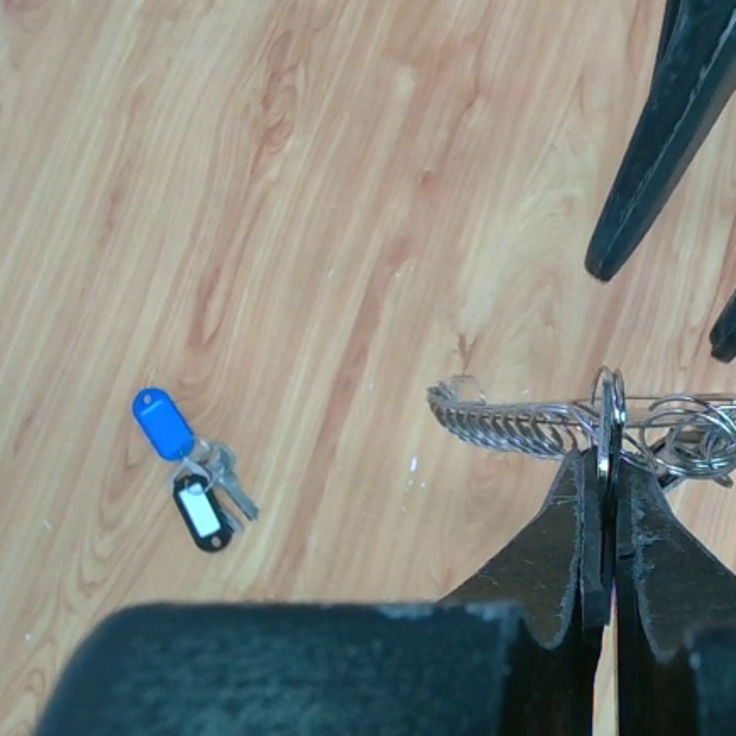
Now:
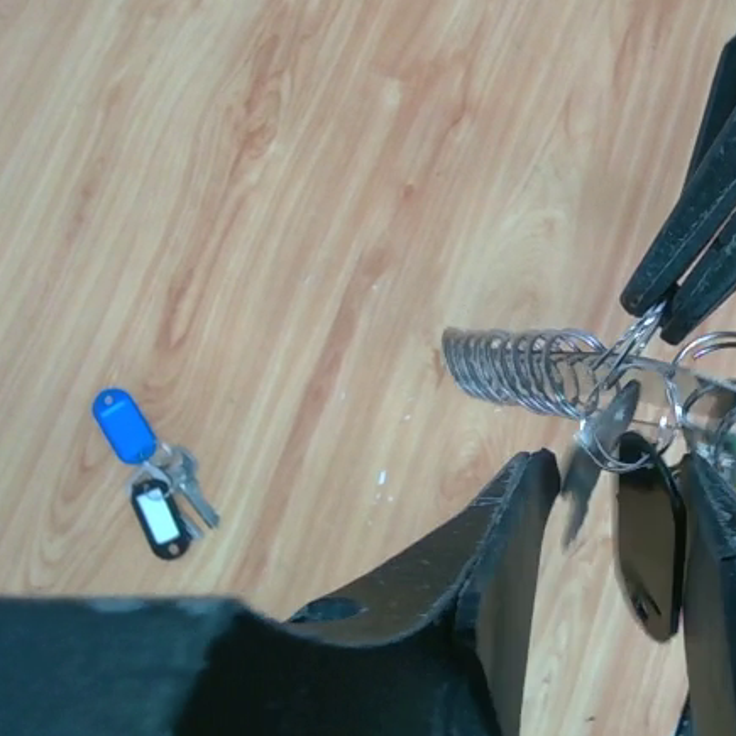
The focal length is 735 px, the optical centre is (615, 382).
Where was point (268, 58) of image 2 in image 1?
[282, 53]
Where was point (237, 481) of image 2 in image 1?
[273, 473]
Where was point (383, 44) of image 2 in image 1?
[393, 32]
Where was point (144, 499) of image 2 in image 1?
[186, 495]
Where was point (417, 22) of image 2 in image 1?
[426, 7]
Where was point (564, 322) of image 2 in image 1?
[586, 303]
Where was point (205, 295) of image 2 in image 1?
[233, 292]
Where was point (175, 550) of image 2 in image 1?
[217, 543]
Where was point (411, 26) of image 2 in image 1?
[421, 11]
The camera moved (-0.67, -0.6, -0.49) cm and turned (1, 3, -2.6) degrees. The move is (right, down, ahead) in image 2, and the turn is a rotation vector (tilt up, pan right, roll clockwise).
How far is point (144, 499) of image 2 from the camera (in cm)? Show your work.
In image 1: (186, 495)
Lens distortion: small
Corrected for the turn = (186, 495) rotated by (-1, -3, 2.6) degrees = (126, 491)
Disparity in x = 126 - 144 = -18 px
Pixels from centre = 126 - 615 = -489 px
Depth = (focal length * move right - pixels from centre * move ahead) / disparity = (735 * (-0.67) - (-489) * (-0.49)) / (-18) = (-492.45 - 239.61) / (-18) = -732.06 / (-18) = 40.7 cm
